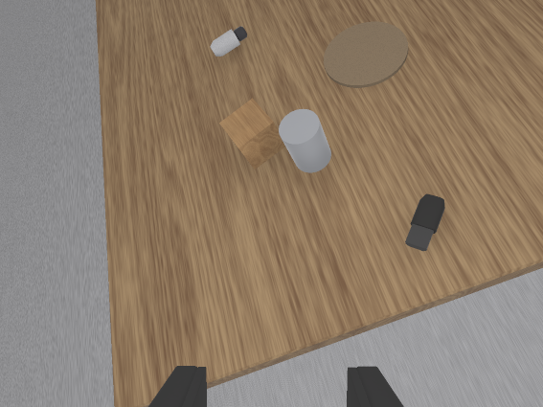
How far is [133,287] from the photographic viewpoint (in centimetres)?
39.6

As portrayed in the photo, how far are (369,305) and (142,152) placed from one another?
0.317m

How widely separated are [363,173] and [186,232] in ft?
0.612

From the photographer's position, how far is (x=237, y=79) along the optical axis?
0.473 meters

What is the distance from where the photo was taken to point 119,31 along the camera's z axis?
603 millimetres

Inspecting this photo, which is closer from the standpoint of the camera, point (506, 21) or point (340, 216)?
point (340, 216)

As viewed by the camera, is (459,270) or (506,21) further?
(506,21)

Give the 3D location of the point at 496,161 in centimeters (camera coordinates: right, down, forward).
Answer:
(19.2, -3.6, 32.7)

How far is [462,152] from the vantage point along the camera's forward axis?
0.340m

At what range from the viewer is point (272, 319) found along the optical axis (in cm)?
33.6

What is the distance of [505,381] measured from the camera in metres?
0.988

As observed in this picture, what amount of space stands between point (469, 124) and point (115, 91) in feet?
1.465

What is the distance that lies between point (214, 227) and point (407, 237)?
0.609 ft

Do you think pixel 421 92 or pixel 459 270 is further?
pixel 421 92

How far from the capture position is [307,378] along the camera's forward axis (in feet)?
3.775

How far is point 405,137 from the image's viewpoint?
0.365m

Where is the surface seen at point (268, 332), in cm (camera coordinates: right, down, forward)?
(-0.2, 10.9, 33.2)
